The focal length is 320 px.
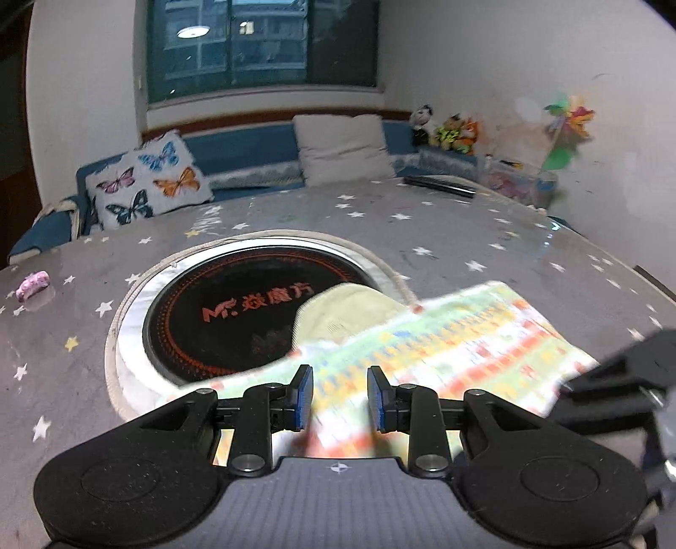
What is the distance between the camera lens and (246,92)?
198.3 centimetres

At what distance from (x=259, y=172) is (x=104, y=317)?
5.468ft

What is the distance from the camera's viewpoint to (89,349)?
8.97 inches

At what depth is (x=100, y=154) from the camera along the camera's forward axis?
4.412 ft

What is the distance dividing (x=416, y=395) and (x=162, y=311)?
277 mm

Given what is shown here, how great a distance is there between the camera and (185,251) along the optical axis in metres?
0.384

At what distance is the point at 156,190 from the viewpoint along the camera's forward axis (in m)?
1.283

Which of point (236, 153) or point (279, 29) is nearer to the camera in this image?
point (236, 153)

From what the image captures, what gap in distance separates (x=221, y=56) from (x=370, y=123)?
56.51 inches

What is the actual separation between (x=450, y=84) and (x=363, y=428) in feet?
7.869

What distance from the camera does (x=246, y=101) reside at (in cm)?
200.3

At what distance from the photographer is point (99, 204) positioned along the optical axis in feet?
3.786

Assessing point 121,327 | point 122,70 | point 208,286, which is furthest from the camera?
point 122,70

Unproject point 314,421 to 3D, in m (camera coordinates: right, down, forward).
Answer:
(-0.015, 0.071, 0.169)

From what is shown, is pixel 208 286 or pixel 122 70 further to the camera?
pixel 122 70

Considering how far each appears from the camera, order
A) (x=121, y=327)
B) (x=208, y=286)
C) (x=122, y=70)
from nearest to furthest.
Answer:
(x=121, y=327) → (x=208, y=286) → (x=122, y=70)

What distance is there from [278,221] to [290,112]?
1934mm

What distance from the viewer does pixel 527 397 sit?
0.586ft

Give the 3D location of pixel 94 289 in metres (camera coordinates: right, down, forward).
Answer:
(-0.311, -0.010, 0.309)

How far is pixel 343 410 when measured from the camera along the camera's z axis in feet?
0.571

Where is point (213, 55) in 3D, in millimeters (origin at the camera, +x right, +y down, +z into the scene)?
(-1026, -1948, 1834)

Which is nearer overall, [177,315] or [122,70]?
[177,315]

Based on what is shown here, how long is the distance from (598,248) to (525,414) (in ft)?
1.917
